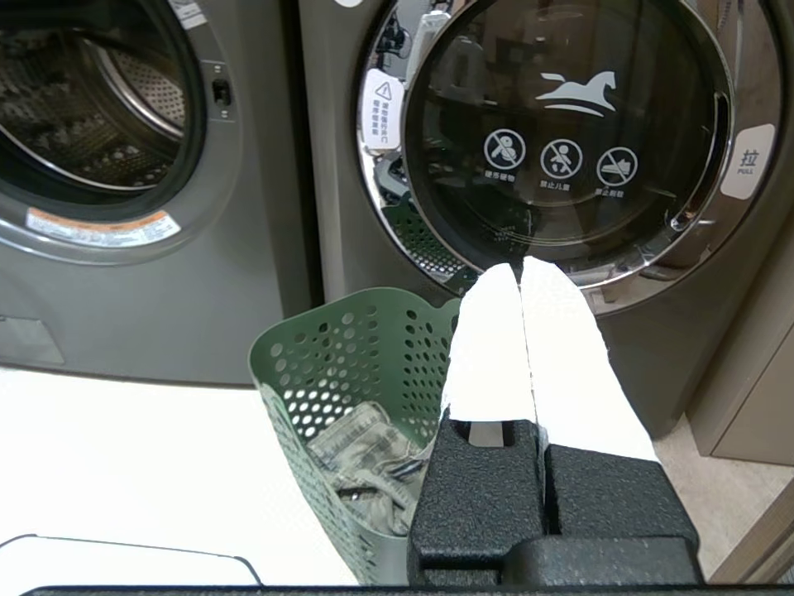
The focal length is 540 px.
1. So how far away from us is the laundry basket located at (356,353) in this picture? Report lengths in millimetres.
903 millimetres
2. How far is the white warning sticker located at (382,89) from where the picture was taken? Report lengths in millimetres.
667 millimetres
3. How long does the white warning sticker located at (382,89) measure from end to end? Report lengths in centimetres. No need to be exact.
9 centimetres
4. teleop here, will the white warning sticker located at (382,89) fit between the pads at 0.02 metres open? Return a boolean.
false
